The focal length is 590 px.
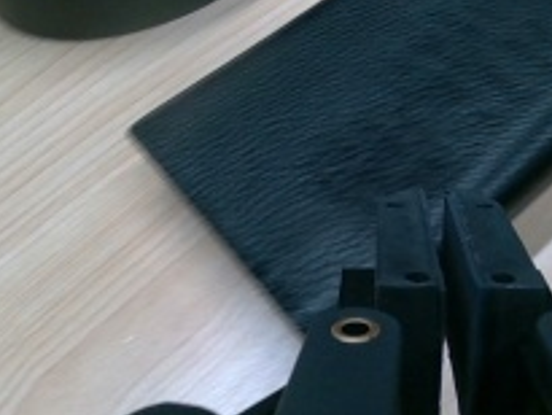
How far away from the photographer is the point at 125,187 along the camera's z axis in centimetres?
19.1

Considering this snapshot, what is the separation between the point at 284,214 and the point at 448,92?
58 millimetres

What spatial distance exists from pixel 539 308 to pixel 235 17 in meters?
0.183

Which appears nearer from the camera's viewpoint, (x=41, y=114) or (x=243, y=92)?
(x=243, y=92)

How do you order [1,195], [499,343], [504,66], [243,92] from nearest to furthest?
[499,343] → [504,66] → [243,92] → [1,195]

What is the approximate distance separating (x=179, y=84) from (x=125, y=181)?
4.2 centimetres

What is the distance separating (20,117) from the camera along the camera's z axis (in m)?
0.225

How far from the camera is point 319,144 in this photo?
162 millimetres

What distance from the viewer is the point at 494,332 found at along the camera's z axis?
0.238ft

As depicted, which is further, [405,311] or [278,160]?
[278,160]

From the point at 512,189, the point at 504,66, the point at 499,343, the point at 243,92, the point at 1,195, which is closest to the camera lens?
the point at 499,343

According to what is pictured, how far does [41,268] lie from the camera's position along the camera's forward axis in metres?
0.182

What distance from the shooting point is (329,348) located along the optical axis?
0.222 ft

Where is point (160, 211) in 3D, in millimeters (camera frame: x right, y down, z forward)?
(-33, 1, 181)

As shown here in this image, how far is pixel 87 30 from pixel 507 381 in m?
0.212

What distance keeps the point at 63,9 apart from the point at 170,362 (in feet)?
0.476

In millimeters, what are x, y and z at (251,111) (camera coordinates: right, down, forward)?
(-6, -28, 176)

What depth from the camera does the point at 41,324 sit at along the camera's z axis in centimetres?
17.0

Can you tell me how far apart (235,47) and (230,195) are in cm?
7.8

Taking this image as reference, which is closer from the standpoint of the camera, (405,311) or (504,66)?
(405,311)

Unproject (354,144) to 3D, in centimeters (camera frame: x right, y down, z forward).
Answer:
(2.2, -1.7, 15.8)

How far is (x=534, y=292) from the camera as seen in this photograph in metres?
0.071

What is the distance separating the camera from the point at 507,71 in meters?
0.158
